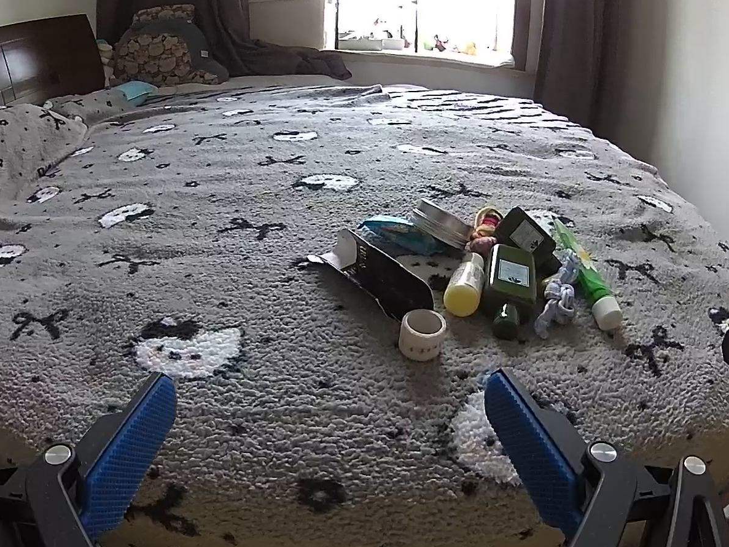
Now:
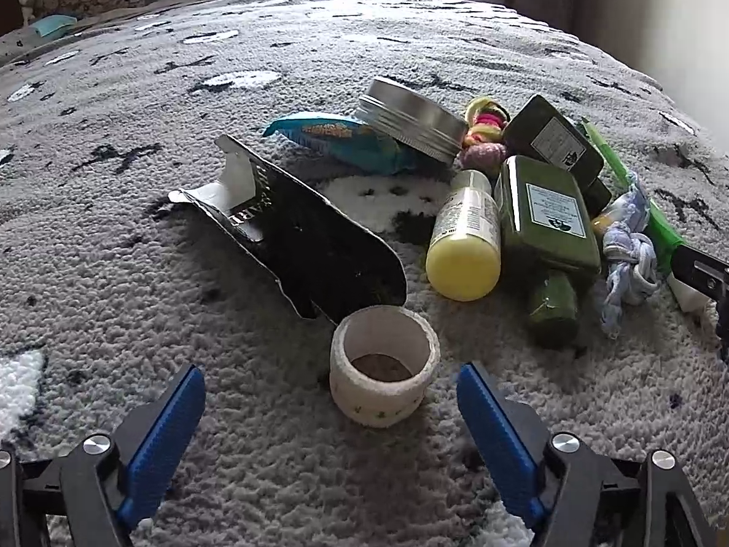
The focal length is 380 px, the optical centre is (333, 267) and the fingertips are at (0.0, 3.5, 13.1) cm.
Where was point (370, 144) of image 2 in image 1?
[417, 237]
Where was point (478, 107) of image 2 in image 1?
[483, 213]
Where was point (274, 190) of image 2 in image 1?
[373, 260]
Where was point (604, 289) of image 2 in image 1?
[540, 312]
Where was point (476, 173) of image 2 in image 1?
[475, 254]
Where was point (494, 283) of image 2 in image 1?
[475, 308]
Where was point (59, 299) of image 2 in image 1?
[245, 304]
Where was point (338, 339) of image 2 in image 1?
[404, 319]
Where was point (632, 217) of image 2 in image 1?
[563, 276]
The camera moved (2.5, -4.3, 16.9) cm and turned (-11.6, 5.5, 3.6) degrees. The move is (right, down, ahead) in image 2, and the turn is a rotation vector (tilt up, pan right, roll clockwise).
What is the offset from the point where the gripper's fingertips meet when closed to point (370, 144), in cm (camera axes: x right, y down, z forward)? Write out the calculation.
In image 1: (417, 237)
Lens distortion: too large to triangulate
Estimated depth ~ 20.5 cm
Right of the camera ~ 2.1 cm
Down from the camera ~ -6.9 cm
Offset = (right, down, depth) - fingertips = (2.1, -6.9, 20.5) - (0.0, 3.5, 13.1) = (2.1, -10.4, 7.4) cm
Would the fingertips close on that exact spot? no
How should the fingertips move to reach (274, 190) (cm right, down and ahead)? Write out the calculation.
In image 1: (373, 260)
Lens distortion: small
Corrected for the turn = (373, 260) rotated by (11.6, -5.5, -3.6) degrees = (334, 181)
Disparity in x = 334 - 274 = 60 px
Pixels from centre = 334 - 333 = 1 px
Depth = (focal length * move right - pixels from centre * move ahead) / disparity = (380 * 2.5 - 1 * 16.9) / 60 = (950 - 16.9) / 60 = 933.1 / 60 = 15.6 cm
Right of the camera = (x - centre x) * depth / focal length = (274 - 333) * 15.6 / 380 = -2.4 cm
Down from the camera = (y - centre y) * depth / focal length = (190 - 267) * 15.6 / 380 = -3.2 cm
Offset = (right, down, depth) - fingertips = (-2.4, -3.2, 15.6) - (0.0, 3.5, 13.1) = (-2.4, -6.7, 2.5) cm
Would the fingertips close on that exact spot? no
